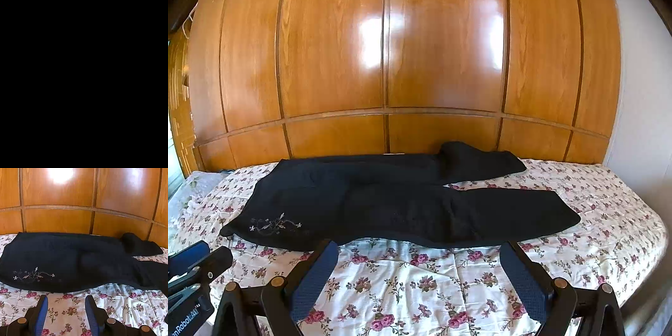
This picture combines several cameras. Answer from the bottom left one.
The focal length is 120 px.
<question>Camera-wise, the floral bed sheet seen at x=69, y=316 or the glossy wooden panelled wardrobe seen at x=59, y=189, which is closer? Answer in a sentence.</question>
<answer>The floral bed sheet is closest.</answer>
<question>Give me the depth of the spot at pixel x=20, y=260. Answer in a sentence.</question>
<answer>I'd estimate 38.9 cm.</answer>
<question>distance the spot at pixel x=25, y=244 and the floral bed sheet seen at x=69, y=316
Answer in a sentence.</question>
<answer>I get 35.8 cm.</answer>
<question>So how far away from us is the spot at pixel x=61, y=213 in this picture? Tell me briefly.</question>
<answer>60.2 cm.</answer>
<question>Camera distance of the spot at pixel x=139, y=268? Answer in a sentence.</question>
<answer>The depth is 42.5 cm.</answer>
